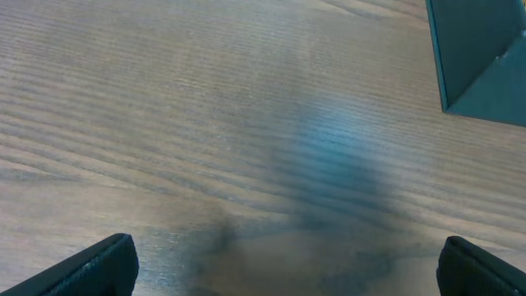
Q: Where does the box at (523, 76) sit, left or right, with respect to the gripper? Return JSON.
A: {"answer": "right"}
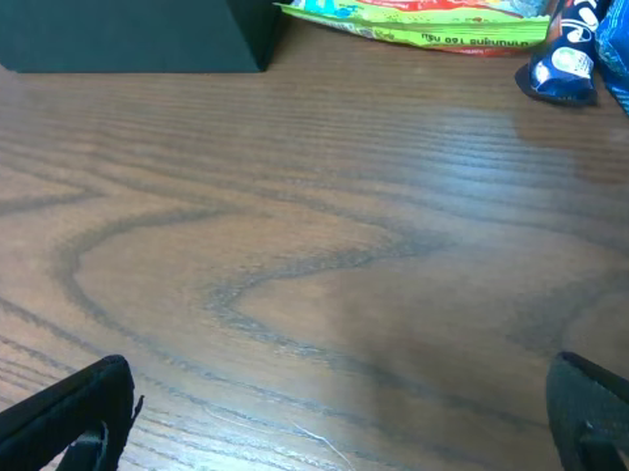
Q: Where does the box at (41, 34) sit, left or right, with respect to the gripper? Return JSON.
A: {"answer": "left"}
